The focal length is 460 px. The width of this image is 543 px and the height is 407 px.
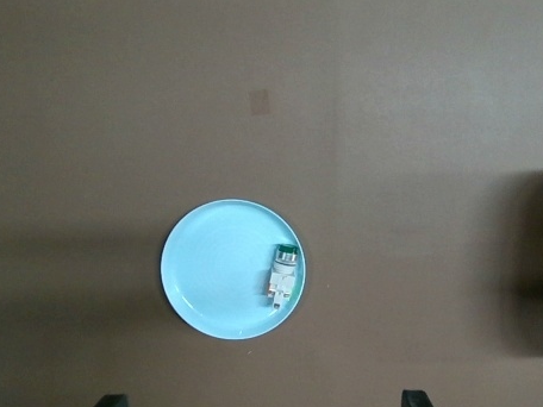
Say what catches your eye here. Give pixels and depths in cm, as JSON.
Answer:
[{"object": "component", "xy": [284, 276], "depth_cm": 57.0}, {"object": "blue plate", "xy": [210, 276], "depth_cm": 60.5}]

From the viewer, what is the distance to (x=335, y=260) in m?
0.601

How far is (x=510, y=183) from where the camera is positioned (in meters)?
0.583

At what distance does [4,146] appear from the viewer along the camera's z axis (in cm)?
60.1

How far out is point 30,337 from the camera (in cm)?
62.5

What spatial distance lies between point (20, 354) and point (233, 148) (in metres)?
0.401

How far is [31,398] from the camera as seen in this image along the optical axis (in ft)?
2.079

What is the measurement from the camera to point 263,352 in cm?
61.6

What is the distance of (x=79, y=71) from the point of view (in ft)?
1.931

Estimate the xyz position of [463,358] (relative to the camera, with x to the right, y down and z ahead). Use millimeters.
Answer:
(264, 214, 607)

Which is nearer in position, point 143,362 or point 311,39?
point 311,39

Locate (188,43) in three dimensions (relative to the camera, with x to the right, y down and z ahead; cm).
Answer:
(-10.0, -19.5, 58.1)

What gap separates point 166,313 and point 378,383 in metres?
0.304

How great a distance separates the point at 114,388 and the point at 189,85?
418mm

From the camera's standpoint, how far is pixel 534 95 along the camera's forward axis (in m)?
0.571

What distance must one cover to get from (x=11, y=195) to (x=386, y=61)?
0.505 meters

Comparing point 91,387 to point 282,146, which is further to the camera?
point 91,387
